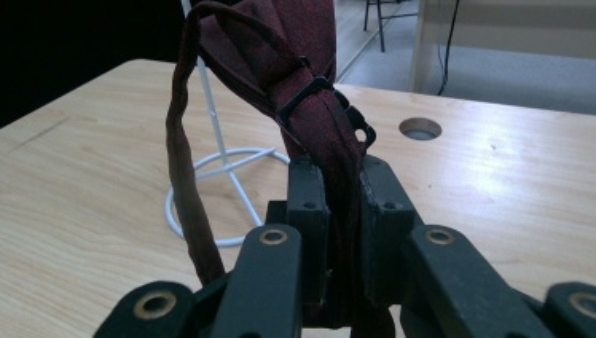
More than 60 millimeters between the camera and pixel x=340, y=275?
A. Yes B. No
A
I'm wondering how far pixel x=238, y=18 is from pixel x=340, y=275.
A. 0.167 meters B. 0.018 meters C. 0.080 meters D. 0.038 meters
C
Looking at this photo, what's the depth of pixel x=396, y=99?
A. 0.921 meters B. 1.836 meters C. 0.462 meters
C
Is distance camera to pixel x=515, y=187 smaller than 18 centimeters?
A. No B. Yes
A
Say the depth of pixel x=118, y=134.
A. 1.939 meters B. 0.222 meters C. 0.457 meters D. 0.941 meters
C
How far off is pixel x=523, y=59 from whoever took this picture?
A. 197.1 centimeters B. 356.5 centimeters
A
